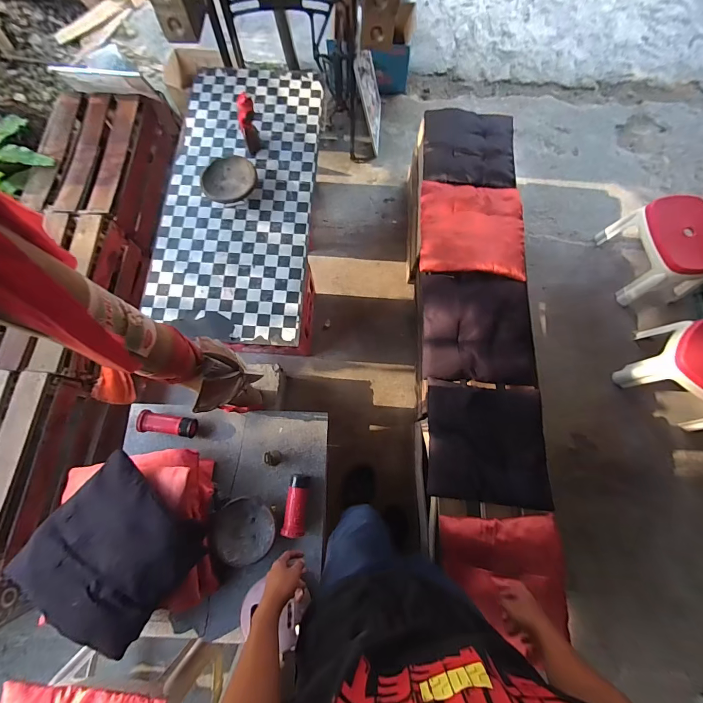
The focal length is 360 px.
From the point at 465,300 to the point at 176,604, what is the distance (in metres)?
1.168

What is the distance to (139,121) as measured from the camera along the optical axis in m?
1.534

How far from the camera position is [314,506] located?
99.9 cm

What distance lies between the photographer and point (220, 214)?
1100 millimetres

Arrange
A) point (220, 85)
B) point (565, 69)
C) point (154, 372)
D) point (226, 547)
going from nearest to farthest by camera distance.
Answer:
point (154, 372) < point (226, 547) < point (220, 85) < point (565, 69)

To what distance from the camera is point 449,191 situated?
1.301 meters

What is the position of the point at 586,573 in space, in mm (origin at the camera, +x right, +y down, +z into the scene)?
(979, 924, 1479)

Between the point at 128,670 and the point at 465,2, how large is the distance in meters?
3.536

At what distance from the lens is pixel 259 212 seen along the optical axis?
1099mm

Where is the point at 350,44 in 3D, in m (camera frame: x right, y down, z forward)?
(-0.005, -1.318, 1.527)

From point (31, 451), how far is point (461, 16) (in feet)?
9.629

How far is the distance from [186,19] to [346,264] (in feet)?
3.420

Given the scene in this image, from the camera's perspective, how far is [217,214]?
43.26 inches

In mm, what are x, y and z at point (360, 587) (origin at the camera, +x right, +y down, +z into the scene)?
(15, 372, 561)

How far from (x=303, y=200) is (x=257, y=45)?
5.344ft

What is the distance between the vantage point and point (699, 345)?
1.307 metres

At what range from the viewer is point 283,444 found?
1065mm

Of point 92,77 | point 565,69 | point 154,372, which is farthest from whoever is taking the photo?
point 565,69

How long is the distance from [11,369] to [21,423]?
0.614 feet

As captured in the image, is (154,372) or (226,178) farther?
(226,178)

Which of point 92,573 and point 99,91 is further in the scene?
point 99,91

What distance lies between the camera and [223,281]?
3.390ft

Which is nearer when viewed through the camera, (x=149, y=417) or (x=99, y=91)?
(x=149, y=417)
